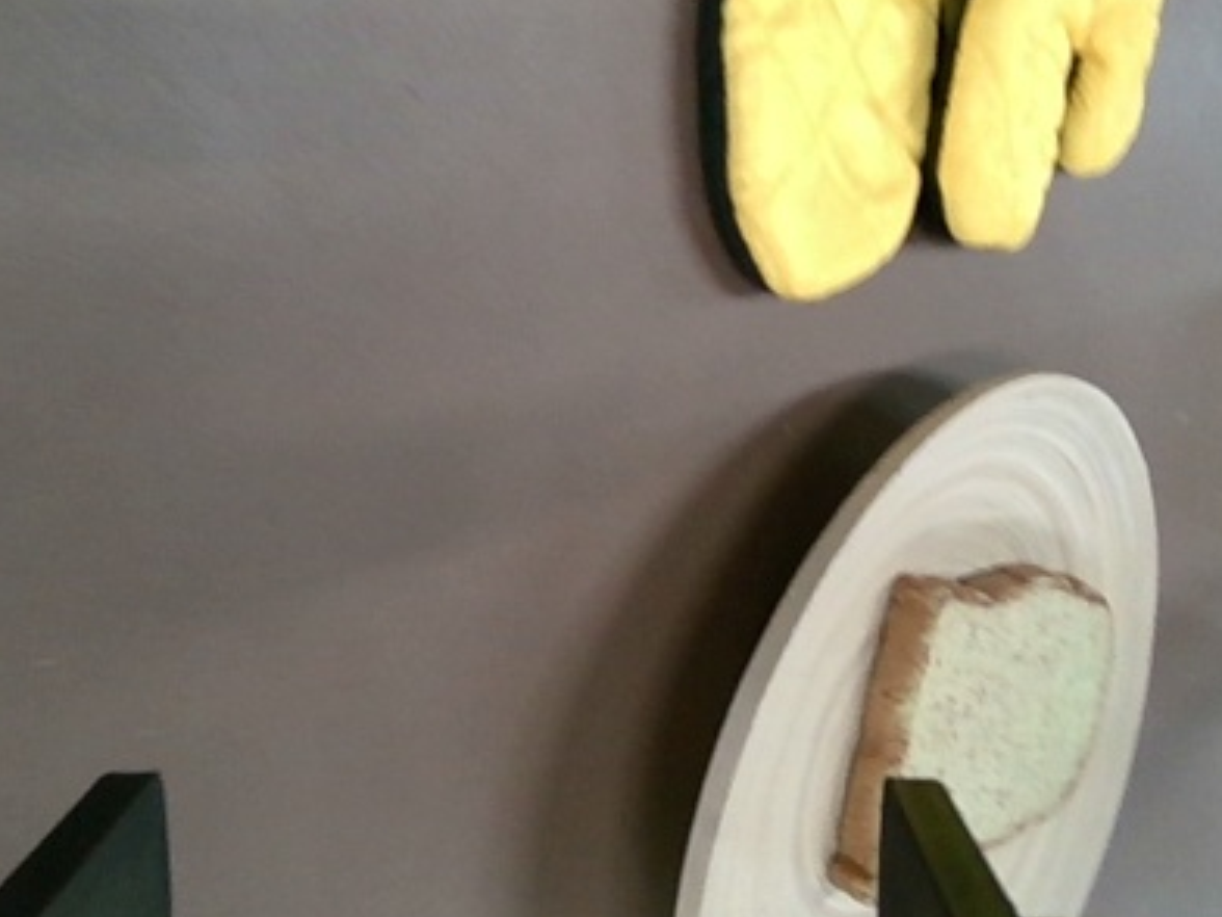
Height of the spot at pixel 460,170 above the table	0 millimeters
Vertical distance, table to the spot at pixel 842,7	17 millimeters
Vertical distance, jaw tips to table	118 millimeters
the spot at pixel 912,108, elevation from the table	17 millimeters
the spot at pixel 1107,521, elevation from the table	39 millimeters
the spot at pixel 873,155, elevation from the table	18 millimeters
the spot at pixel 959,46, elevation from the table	17 millimeters
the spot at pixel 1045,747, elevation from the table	53 millimeters
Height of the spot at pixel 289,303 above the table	0 millimeters
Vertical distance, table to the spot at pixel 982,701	51 millimeters
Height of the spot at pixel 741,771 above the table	42 millimeters
